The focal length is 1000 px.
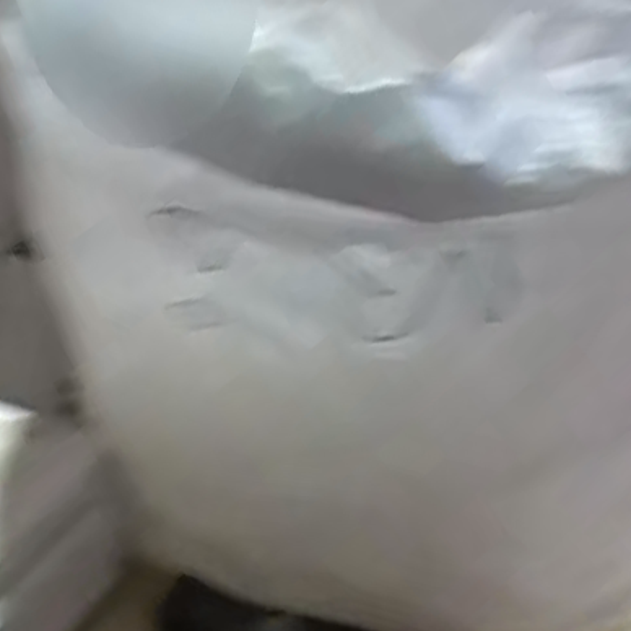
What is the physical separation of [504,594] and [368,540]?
10.5 cm

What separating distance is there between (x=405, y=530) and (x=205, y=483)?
0.113m

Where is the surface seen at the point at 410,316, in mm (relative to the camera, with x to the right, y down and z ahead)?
(41, 2, 439)

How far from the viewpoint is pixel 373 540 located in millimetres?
538

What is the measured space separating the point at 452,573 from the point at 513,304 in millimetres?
203

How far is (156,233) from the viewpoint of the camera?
43.7 centimetres

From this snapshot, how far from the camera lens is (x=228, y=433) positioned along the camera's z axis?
1.672 ft

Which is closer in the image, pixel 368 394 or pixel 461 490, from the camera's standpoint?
pixel 368 394

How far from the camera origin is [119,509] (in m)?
0.628

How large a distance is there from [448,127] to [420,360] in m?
0.133

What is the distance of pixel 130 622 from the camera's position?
0.624 metres

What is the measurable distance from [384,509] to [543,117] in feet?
0.761

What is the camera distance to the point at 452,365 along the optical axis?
1.494ft

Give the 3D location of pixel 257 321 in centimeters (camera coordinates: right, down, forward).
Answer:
(-2.6, 0.4, 44.9)

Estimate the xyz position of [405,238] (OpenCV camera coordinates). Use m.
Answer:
(0.036, -0.030, 0.416)

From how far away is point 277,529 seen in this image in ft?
1.786

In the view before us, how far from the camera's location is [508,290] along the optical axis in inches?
16.43

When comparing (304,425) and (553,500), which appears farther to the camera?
(553,500)

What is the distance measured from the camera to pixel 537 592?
1.970ft

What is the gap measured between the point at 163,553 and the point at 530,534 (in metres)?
0.228
